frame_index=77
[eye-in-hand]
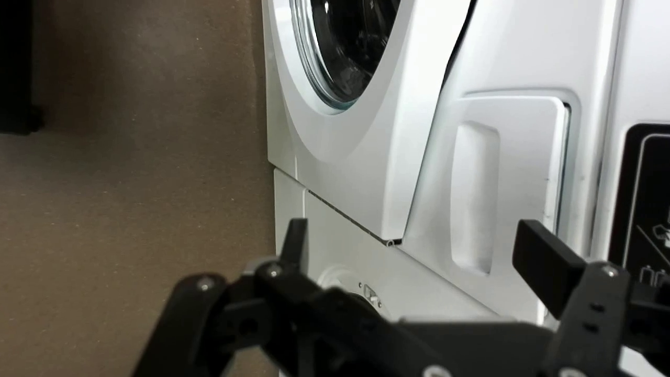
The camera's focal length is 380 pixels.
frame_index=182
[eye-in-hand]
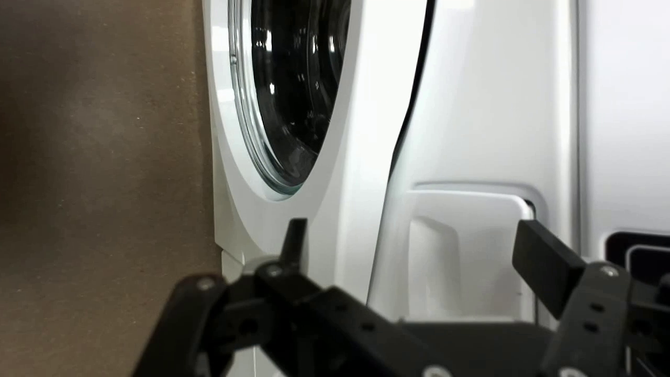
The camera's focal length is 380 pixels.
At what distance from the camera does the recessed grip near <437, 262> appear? 9.1 inches.
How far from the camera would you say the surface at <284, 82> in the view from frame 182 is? 21.2 inches.
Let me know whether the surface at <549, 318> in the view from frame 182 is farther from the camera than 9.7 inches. Nope.
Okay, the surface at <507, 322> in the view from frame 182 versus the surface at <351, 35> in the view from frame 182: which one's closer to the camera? The surface at <507, 322> in the view from frame 182.
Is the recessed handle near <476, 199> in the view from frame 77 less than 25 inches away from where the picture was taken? Yep.
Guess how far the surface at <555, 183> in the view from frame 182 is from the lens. 6.7 inches.
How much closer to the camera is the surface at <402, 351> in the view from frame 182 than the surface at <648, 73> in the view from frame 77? 3.9 inches.
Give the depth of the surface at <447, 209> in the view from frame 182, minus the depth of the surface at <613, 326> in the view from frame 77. 5.1 inches.
